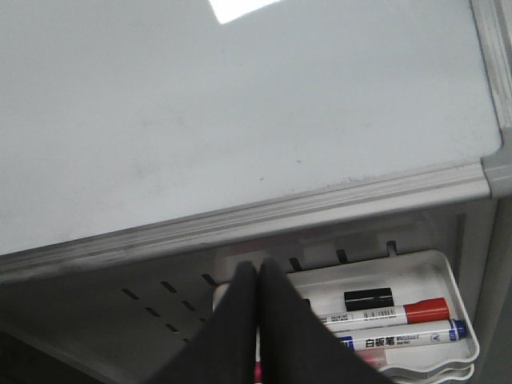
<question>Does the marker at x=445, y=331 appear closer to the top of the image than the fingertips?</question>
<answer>No.</answer>
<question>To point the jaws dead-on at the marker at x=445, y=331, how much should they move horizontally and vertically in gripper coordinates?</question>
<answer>5.5 inches right, then 5.3 inches down.</answer>
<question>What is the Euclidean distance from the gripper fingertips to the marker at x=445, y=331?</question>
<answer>9.2 inches.</answer>
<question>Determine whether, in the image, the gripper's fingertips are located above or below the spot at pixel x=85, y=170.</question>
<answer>Below.</answer>
